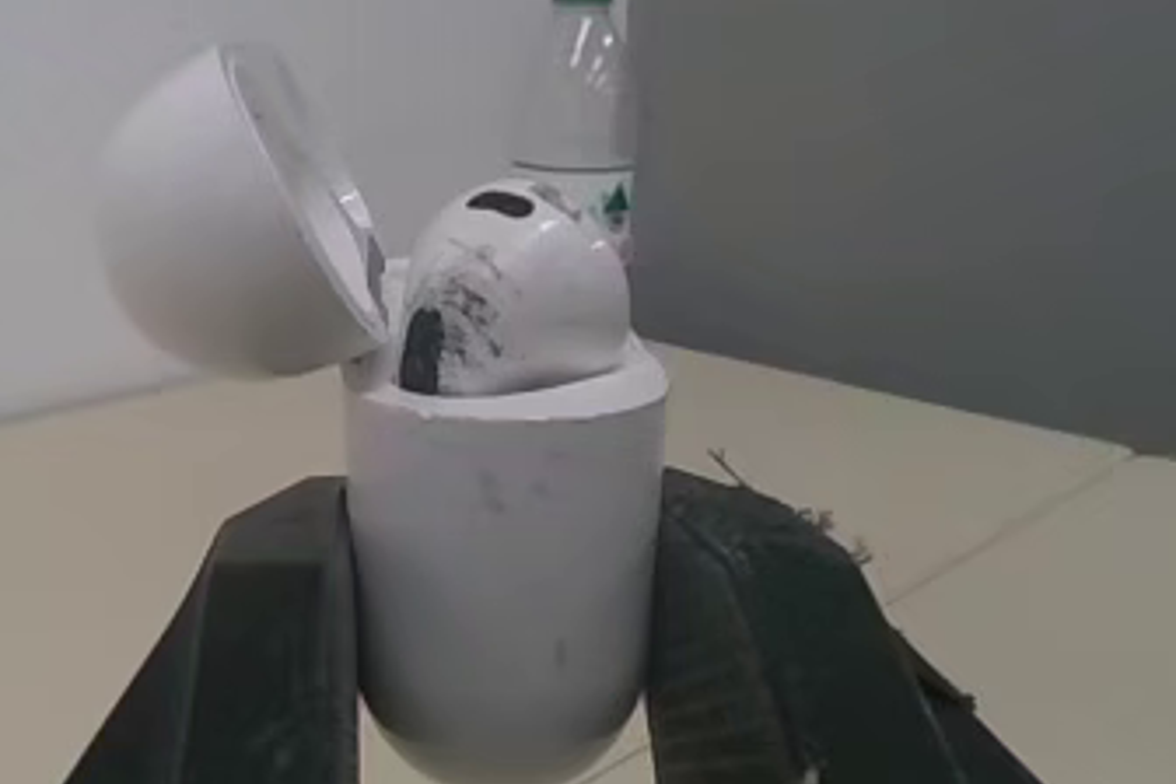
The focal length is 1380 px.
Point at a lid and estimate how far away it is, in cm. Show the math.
Pixel: (232, 222)
Edge pixels: (158, 85), (300, 370)
Apparent span = sqrt((300 - 158)**2 + (370 - 85)**2) = 318 px
Physical span ~ 1.8 cm
Depth = focal length * physical span / apparent span = 1380 * 1.8 / 318 = 7.8 cm
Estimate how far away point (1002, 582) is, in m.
0.50
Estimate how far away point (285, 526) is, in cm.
8.6
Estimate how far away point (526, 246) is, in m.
0.08
